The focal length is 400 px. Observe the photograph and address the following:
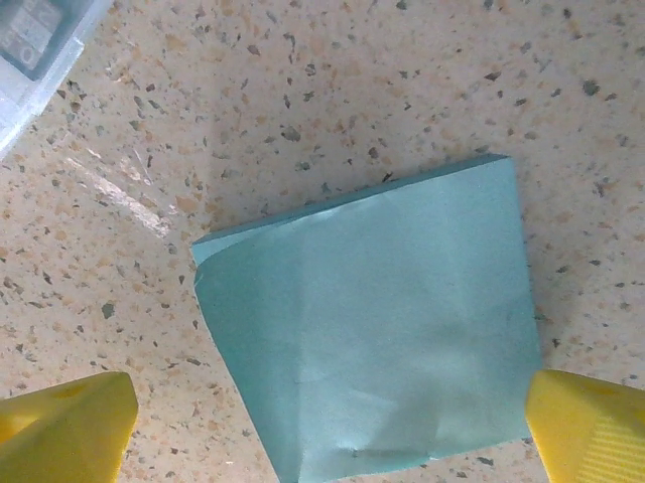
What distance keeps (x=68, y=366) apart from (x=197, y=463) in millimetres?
51

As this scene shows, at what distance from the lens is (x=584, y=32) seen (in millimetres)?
87

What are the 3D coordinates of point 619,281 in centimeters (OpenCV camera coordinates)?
(7.8, 0.9, 10.4)

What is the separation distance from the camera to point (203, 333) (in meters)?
0.113

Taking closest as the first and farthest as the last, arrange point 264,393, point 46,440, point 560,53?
point 46,440 → point 560,53 → point 264,393

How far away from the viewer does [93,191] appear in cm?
10.2

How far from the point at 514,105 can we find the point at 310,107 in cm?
4.8

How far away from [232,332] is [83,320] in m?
0.047

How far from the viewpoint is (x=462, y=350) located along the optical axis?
0.102 m

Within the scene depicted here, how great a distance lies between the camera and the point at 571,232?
0.329ft

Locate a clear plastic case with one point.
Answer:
(35, 40)

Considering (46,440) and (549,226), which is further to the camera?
(549,226)

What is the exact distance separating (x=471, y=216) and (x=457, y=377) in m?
0.044

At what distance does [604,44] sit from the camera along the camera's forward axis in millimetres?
87

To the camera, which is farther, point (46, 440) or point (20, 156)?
point (20, 156)

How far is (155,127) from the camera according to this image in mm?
97

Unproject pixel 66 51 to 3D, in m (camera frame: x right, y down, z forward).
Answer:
(-0.057, -0.043, 0.086)

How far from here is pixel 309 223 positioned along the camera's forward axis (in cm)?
9.4
